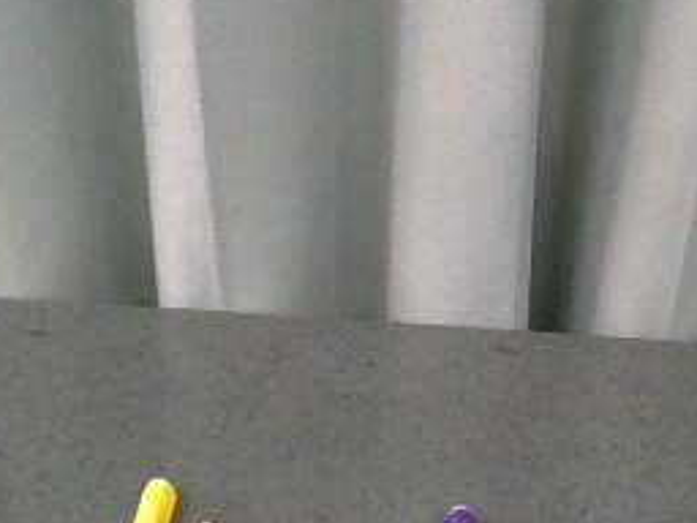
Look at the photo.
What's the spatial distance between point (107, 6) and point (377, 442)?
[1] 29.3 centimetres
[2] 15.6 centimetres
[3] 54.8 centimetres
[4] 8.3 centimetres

1

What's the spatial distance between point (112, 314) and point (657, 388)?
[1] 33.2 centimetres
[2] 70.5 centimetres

1

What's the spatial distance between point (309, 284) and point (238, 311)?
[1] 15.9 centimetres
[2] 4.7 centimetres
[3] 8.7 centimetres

2

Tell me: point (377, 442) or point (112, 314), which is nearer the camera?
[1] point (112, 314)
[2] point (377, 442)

2

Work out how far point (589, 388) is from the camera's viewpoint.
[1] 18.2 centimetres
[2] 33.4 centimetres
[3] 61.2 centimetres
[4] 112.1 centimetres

3

